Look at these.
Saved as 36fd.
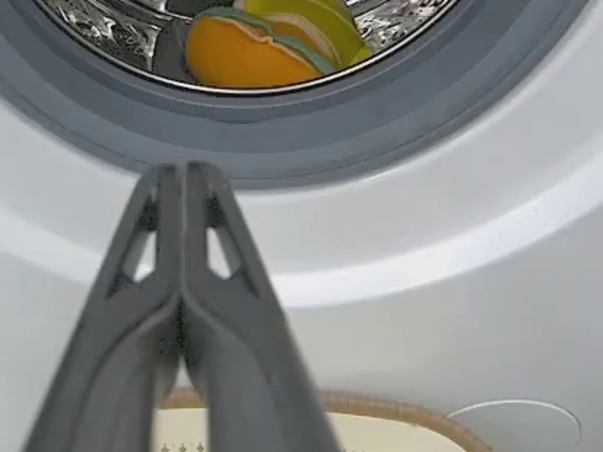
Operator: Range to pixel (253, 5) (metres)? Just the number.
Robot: 0.615
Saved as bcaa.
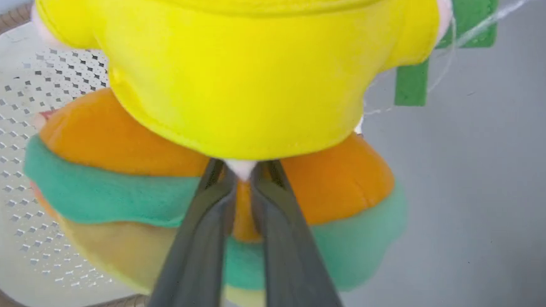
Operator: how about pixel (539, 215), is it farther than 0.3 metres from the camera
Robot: yes
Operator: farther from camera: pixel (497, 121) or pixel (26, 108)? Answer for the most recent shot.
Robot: pixel (497, 121)
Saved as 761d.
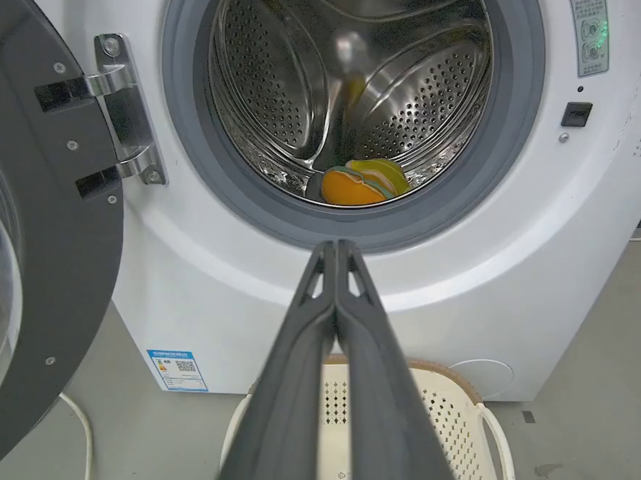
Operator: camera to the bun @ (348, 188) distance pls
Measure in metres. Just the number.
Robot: 0.577
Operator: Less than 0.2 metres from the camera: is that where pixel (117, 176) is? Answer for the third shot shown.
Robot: no
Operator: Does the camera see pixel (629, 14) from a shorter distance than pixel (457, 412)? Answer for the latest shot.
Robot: yes
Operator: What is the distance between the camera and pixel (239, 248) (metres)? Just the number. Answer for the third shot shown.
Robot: 0.432
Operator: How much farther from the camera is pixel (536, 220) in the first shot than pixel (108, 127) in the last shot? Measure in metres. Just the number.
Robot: 0.096
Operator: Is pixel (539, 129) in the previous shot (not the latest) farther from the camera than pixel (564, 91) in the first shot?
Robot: yes
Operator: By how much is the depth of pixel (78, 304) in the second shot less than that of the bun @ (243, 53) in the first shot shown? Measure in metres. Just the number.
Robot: 0.358
